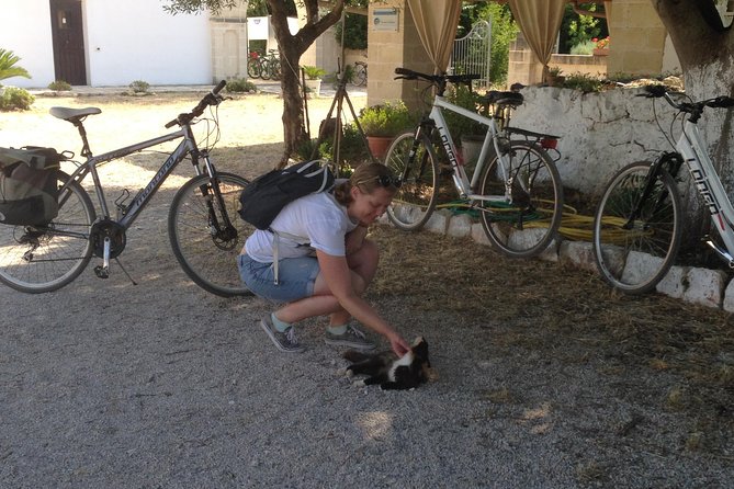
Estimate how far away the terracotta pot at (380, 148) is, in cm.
827.3
